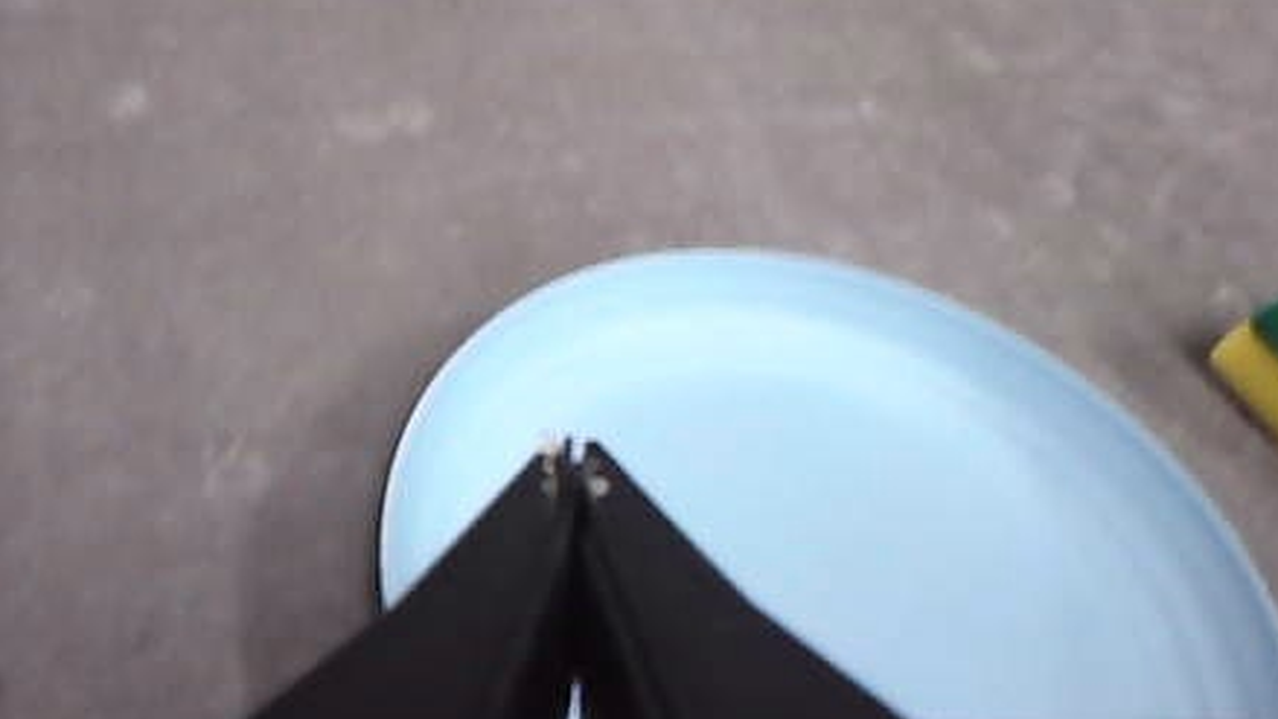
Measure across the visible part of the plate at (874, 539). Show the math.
Actual size ~ 20.2 cm
Edges: (428, 386), (1267, 594)
Size in the image = sqrt((1267 - 428)**2 + (594 - 386)**2) = 864 px
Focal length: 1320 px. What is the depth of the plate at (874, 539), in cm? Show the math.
Distance from the camera = focal length * actual size / size in the image = 1320 * 20.2 / 864 = 30.9 cm
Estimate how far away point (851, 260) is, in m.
0.413
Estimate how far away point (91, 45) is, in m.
0.423
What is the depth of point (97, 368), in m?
0.322
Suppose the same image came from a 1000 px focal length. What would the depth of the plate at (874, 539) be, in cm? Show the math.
Distance from the camera = focal length * actual size / size in the image = 1000 * 20.2 / 864 = 23.4 cm
